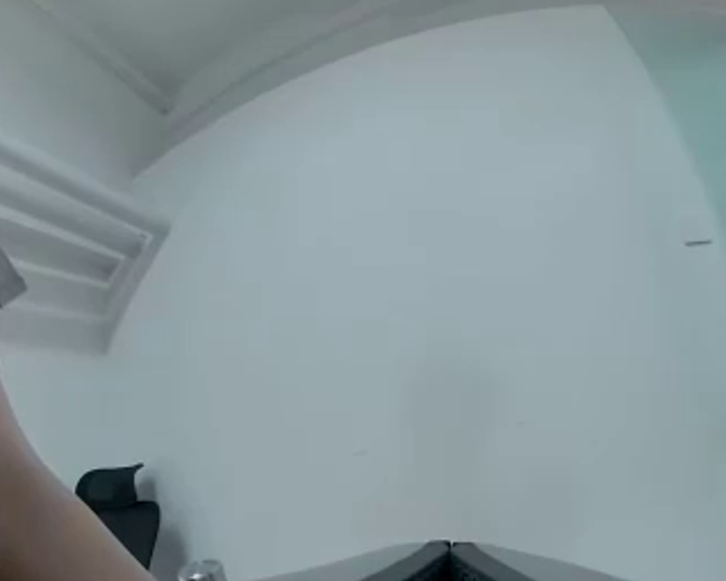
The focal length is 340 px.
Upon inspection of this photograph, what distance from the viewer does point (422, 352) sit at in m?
0.882

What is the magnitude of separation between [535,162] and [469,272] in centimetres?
38.3

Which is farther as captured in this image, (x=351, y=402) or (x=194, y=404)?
(x=194, y=404)

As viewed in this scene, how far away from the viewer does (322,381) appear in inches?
38.48

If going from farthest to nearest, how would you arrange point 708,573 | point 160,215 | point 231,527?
point 160,215 → point 231,527 → point 708,573

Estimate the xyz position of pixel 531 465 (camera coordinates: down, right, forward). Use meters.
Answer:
(0.415, 0.396, 0.684)

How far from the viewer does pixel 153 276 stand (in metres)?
1.439

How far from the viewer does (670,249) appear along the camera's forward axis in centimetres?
69.5

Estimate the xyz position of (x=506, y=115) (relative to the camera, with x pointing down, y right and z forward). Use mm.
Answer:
(-561, 405, 997)

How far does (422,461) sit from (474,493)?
0.524 feet

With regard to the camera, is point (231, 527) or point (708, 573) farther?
point (231, 527)

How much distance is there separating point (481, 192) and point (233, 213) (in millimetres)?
872

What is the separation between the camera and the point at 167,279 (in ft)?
4.560

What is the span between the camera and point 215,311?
122.4 cm

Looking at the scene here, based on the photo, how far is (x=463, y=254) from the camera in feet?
3.004

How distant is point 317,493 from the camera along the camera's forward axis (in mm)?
891

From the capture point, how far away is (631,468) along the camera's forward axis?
0.579 m

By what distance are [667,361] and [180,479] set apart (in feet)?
5.247

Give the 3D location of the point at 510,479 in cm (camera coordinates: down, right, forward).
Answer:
(45.3, 34.7, 69.3)

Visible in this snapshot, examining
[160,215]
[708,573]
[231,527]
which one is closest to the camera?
[708,573]

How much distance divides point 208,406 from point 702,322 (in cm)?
151.3

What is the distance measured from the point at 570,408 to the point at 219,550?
122.3 cm

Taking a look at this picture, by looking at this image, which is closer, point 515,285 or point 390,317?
point 515,285
